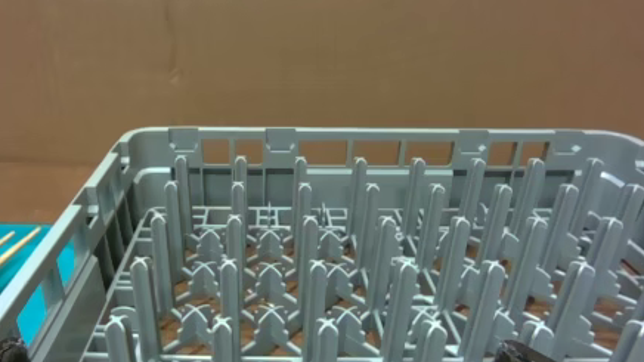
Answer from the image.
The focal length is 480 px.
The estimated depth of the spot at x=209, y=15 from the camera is 54.5 cm.
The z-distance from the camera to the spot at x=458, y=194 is 50.2 cm.
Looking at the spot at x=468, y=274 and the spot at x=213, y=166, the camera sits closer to the spot at x=468, y=274.
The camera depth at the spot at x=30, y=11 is 52.6 cm.
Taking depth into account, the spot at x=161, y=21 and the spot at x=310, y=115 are 21.1 cm apart.
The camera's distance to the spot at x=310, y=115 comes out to 60.4 cm.
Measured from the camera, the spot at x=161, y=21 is 54.3 cm away.
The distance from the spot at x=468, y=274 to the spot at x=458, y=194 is 14.4 cm.
